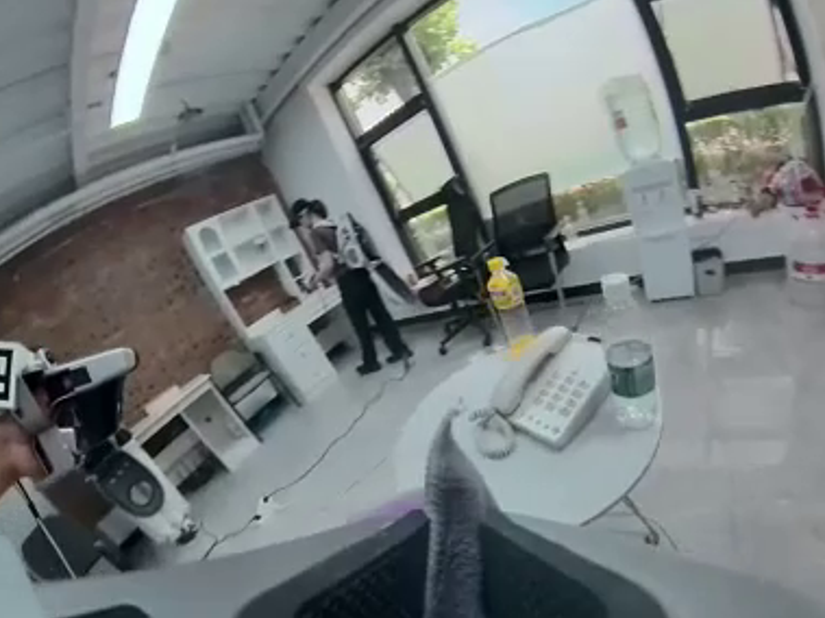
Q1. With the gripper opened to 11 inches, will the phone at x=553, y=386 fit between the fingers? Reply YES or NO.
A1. YES

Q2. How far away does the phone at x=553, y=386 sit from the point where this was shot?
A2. Approximately 21.6 inches.

